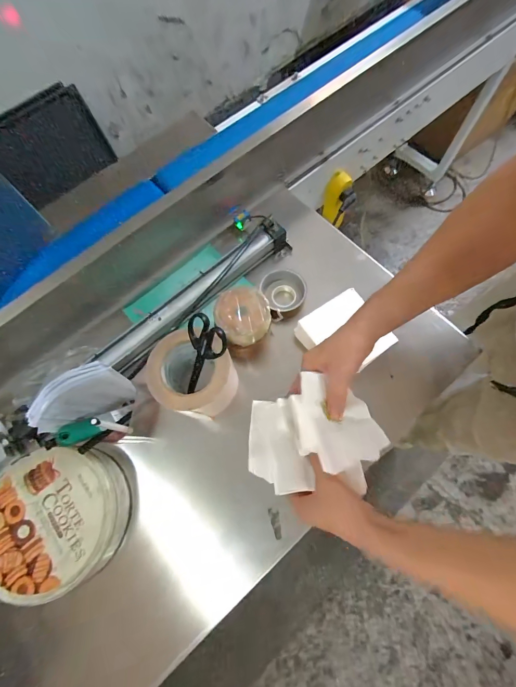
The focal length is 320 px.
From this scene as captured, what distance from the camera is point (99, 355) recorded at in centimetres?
52.2

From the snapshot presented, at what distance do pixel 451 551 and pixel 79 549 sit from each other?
434 millimetres

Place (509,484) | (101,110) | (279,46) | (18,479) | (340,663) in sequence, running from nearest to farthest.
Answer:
(18,479) → (340,663) → (509,484) → (101,110) → (279,46)

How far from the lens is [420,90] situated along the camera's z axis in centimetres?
75.7

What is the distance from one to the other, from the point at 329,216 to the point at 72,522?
0.824 m

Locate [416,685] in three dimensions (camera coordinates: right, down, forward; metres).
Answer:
(0.494, 1.068, 0.988)

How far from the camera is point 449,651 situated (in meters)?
1.005

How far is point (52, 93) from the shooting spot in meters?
1.152

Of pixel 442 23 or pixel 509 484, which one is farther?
pixel 509 484

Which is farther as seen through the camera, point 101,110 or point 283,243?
point 101,110

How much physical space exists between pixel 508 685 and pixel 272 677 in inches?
28.65

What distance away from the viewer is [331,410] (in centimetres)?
40.1

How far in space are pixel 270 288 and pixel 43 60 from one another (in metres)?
1.264

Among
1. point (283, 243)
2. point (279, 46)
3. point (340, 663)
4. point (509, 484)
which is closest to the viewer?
point (283, 243)

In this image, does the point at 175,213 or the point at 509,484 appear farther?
the point at 509,484

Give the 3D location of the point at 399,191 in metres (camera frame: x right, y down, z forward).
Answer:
(0.682, -0.734, 1.529)

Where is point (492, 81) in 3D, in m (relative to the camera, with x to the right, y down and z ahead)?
(0.786, -0.880, 1.062)

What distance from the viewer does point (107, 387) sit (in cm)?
41.6

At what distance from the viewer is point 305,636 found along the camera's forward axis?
103.9cm

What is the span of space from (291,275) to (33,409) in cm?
43.3

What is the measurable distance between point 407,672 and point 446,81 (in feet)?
5.625

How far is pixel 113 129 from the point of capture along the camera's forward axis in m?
1.384

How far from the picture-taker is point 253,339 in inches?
18.87
